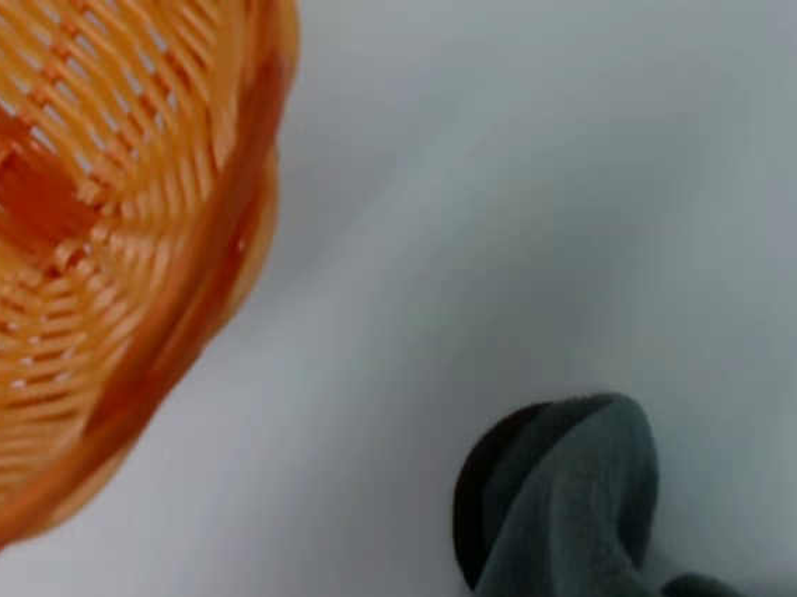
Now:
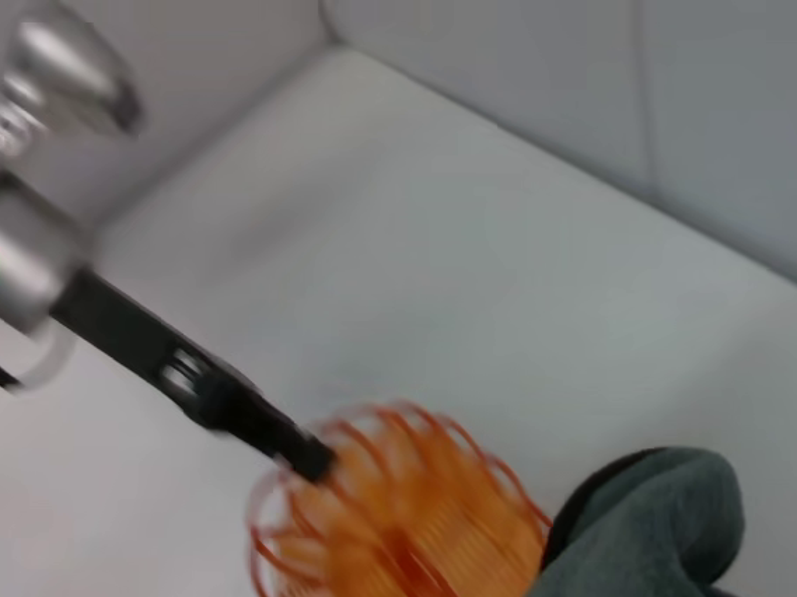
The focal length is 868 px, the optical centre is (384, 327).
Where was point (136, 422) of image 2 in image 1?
out of view
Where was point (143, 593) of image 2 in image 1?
out of view
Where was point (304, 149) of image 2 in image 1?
out of view
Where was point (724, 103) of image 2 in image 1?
out of view
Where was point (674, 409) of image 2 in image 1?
out of view
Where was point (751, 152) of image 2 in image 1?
out of view
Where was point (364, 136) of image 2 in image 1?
out of view
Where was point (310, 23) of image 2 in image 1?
out of view
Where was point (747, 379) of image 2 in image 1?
out of view
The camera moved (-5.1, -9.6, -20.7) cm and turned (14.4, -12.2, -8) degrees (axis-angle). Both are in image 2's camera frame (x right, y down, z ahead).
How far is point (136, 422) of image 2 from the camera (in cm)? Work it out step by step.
Match in image 1: out of view, so can't triangulate
Estimated depth ≈ 59.3 cm
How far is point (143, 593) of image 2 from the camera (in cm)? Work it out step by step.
Match in image 1: out of view, so can't triangulate
Estimated depth ≈ 53.4 cm
